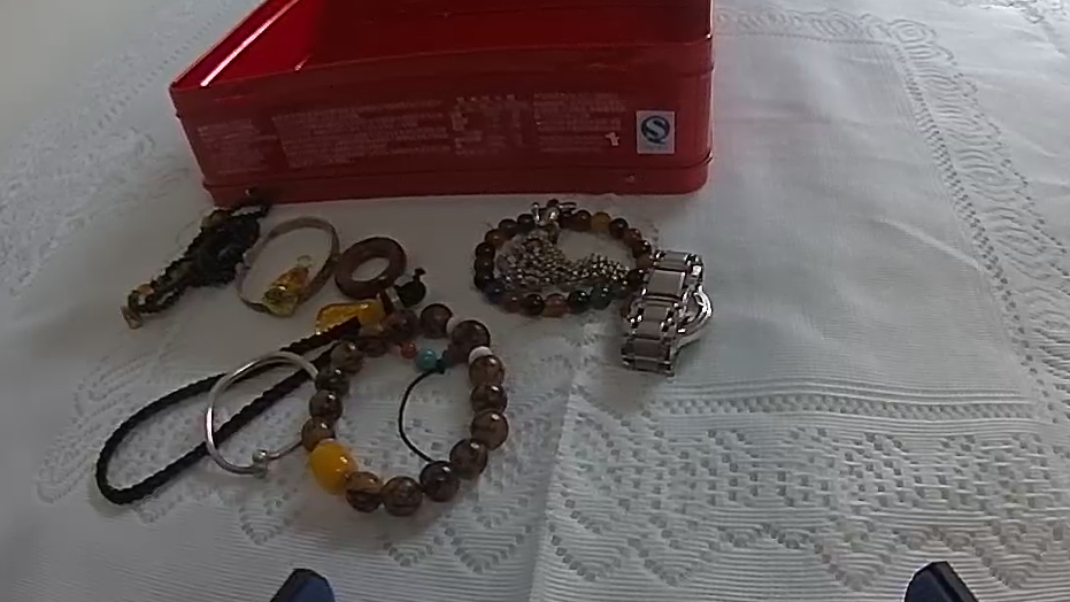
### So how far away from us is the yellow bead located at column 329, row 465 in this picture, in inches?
7.7 inches

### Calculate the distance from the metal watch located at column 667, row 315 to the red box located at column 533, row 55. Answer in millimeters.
114 millimeters

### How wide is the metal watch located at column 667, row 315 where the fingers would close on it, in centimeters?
2.5 centimeters

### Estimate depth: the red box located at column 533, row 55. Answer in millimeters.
247 millimeters

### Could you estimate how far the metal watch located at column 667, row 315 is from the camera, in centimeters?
22.7 centimeters

